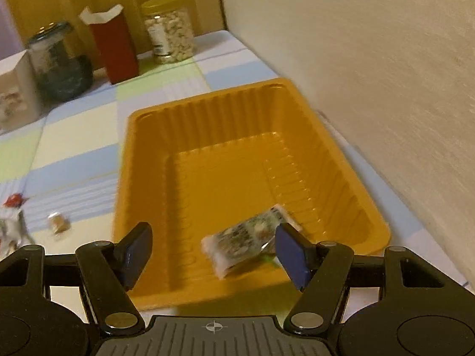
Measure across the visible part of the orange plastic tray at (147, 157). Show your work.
Physical size ≈ 21.2 cm
Edges: (113, 222), (348, 161)
Size in the image = √((348 - 113)² + (222 - 161)²) = 243 px
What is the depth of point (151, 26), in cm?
62.0
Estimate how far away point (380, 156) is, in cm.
31.5
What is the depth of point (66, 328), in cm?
5.1
